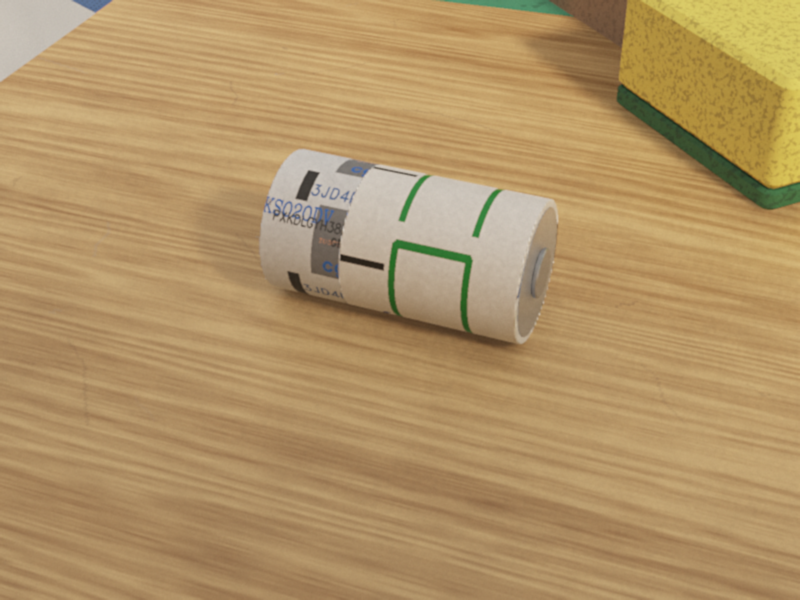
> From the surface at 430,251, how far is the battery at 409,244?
0.5 cm
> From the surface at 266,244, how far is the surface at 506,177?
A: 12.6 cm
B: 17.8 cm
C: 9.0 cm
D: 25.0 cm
C
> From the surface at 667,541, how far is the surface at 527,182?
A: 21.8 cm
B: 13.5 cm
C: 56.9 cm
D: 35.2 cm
B
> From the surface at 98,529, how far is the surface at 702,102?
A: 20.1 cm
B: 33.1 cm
A
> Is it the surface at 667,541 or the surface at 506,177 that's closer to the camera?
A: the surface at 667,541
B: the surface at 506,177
A
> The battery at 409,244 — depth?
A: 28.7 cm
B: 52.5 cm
A
